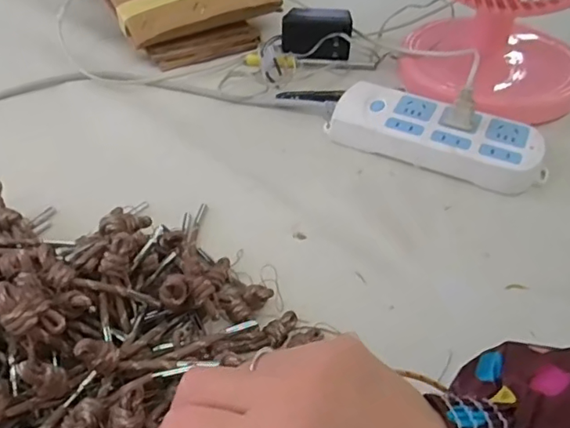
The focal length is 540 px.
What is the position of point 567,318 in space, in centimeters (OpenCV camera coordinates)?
(19.4, 7.1, 37.8)

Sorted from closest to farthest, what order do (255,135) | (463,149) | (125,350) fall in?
(125,350), (463,149), (255,135)

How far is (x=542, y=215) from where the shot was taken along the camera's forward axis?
45.1 centimetres

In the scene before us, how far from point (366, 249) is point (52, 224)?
25.1 centimetres

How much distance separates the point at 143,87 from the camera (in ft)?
1.841

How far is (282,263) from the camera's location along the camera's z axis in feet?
1.358

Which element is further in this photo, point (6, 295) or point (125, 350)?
point (125, 350)

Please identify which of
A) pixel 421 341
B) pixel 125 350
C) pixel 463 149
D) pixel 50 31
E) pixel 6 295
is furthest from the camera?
pixel 50 31

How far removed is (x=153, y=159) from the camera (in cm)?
48.3

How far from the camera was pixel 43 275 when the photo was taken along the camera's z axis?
0.319 metres

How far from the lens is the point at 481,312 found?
0.384 m

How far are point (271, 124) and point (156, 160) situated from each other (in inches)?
4.73

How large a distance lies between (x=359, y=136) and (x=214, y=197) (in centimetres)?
14.7

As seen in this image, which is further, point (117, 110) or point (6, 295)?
point (117, 110)

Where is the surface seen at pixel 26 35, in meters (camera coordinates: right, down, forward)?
(-0.293, -0.202, 0.597)

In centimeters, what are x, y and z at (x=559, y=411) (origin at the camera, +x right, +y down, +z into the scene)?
(10.6, 7.6, 21.4)

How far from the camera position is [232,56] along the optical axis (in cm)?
61.4

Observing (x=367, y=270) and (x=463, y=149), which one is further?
(x=463, y=149)

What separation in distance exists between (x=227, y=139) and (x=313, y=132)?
83 mm

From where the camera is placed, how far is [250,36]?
634 mm

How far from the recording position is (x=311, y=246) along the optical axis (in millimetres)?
421

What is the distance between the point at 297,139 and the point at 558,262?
0.244 meters

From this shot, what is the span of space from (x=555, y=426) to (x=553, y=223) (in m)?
0.271
